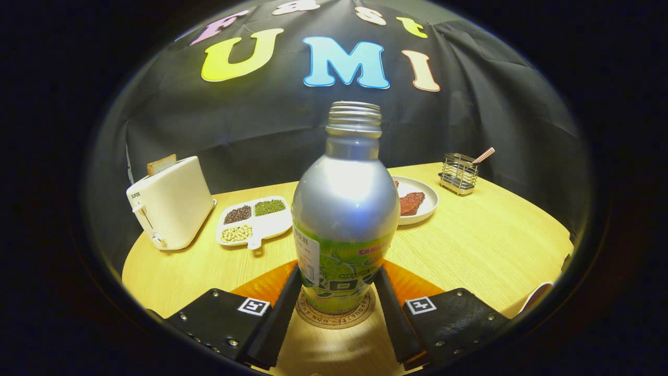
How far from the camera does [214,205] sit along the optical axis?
0.35m

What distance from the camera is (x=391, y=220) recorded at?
84 millimetres

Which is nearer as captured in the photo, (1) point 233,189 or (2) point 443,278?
(2) point 443,278

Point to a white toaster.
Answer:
(169, 209)

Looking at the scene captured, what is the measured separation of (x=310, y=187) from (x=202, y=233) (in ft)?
1.06

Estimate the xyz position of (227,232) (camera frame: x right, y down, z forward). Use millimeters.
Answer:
(-196, 75, 246)

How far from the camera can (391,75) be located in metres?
0.52

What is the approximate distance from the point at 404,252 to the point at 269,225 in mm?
226

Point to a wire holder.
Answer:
(459,172)

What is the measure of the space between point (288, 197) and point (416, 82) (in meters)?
0.77

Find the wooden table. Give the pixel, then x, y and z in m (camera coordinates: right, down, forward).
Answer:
(469, 245), at (0.221, 0.099, 0.216)

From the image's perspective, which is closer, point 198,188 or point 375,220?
point 375,220

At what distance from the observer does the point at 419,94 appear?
583 millimetres

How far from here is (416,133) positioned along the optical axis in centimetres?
66.7

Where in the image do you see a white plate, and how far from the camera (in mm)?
[431,202], 328 mm

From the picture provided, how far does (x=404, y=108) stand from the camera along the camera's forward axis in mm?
600

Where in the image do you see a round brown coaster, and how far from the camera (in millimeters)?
(334, 319), 121 millimeters

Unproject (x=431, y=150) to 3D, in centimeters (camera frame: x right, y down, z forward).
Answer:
(45.0, -24.8, 73.1)

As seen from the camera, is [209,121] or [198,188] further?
[209,121]

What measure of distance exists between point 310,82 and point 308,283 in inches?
24.46

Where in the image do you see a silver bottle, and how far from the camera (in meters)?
[344, 209], 0.074 meters

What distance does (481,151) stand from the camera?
81.5cm

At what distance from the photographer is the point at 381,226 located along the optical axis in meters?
0.08
